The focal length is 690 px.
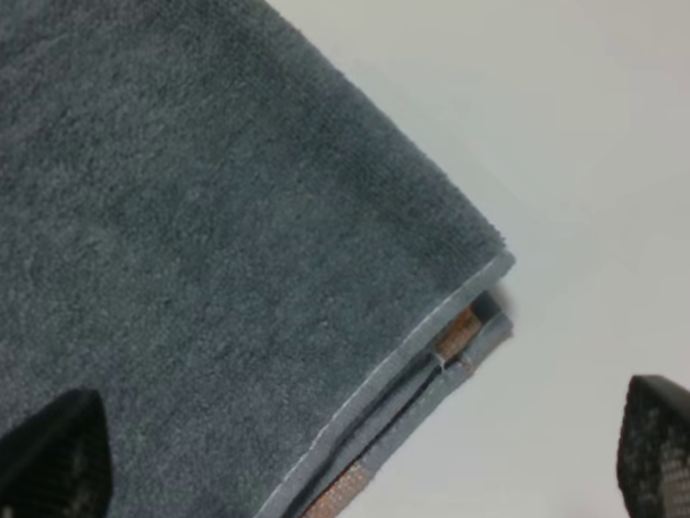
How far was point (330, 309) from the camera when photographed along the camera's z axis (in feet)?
0.68

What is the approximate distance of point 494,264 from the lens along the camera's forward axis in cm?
20.6

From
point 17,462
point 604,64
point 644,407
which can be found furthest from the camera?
point 604,64

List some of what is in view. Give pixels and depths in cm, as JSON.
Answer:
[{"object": "stacked layers", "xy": [203, 267], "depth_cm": 20.1}]

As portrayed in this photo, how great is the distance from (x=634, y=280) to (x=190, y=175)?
15.2 centimetres

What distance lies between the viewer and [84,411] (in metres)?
0.10

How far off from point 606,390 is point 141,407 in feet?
0.49

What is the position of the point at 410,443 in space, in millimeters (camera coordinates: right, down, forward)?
(20, 58, 217)

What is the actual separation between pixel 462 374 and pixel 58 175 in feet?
0.44

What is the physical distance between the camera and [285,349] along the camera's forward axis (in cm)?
20.1

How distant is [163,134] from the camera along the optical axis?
20.3cm

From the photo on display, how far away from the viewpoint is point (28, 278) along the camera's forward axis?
190 mm

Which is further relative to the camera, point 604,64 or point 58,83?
point 604,64

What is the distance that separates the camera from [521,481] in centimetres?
22.2

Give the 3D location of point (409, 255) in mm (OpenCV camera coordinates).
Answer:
(19, -1, 210)

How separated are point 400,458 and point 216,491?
5.8 cm

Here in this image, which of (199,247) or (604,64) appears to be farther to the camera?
(604,64)

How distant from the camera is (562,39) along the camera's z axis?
24.6 cm
